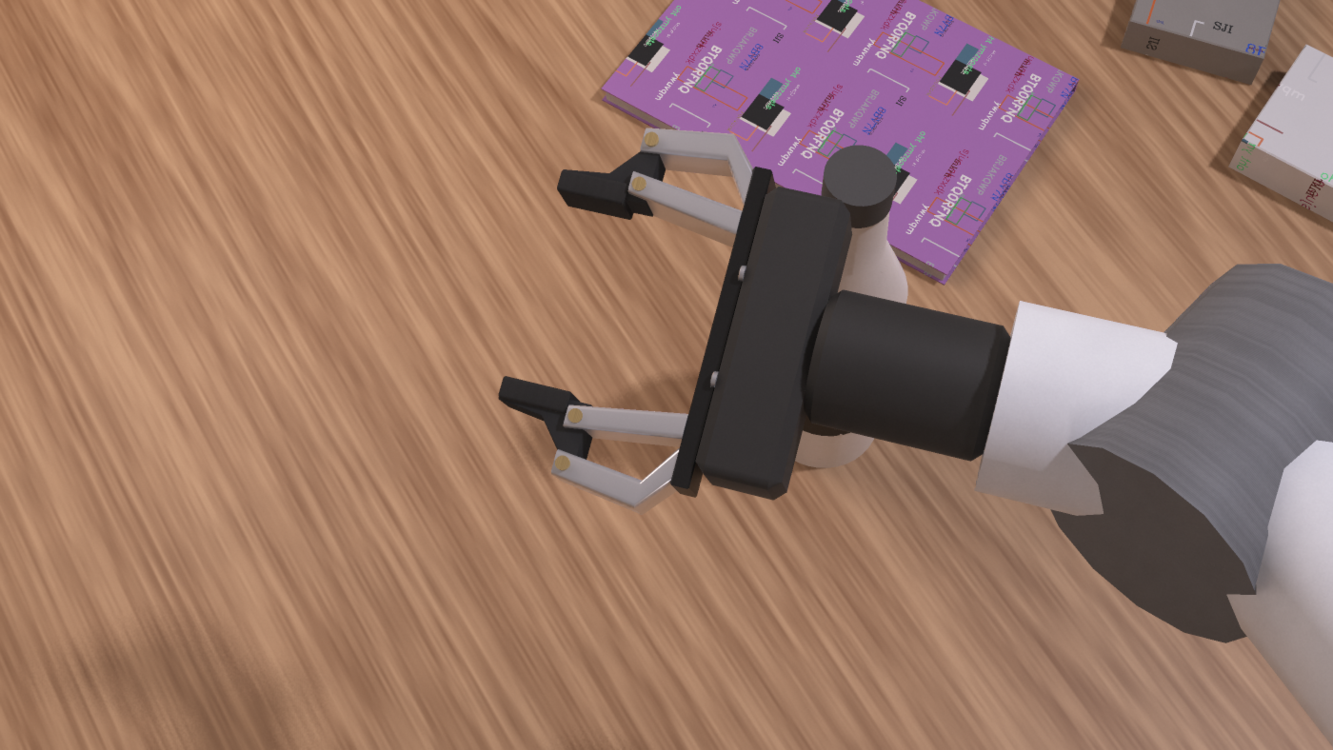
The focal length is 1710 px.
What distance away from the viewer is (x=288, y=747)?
0.833 m

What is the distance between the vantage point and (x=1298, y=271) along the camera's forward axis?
0.496 meters

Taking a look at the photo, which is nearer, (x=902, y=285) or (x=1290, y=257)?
(x=902, y=285)

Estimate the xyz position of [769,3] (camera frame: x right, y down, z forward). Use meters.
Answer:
(0.062, -0.221, 1.020)

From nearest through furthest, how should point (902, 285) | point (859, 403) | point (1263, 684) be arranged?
1. point (859, 403)
2. point (902, 285)
3. point (1263, 684)

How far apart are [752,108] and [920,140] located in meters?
0.097

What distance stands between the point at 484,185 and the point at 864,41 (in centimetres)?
23.9

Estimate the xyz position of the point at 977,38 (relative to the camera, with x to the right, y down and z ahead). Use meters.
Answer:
(0.183, -0.198, 1.006)

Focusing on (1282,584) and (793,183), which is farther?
(793,183)

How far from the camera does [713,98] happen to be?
989 mm

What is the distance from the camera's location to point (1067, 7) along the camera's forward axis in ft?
3.380

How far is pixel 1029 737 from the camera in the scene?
0.831 m

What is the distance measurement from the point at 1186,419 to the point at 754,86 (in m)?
0.558

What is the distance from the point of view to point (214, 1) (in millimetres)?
1041

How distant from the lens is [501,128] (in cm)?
99.6

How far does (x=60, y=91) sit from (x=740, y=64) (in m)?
0.402

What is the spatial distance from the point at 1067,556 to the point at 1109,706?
79mm

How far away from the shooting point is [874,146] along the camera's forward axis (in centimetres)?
97.3

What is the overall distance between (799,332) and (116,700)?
486 millimetres

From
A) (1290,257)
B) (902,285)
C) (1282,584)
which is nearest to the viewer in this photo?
(1282,584)

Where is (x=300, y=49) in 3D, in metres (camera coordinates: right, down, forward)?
(-0.219, -0.195, 1.024)

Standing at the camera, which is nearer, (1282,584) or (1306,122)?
(1282,584)

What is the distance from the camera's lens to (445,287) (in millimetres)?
948
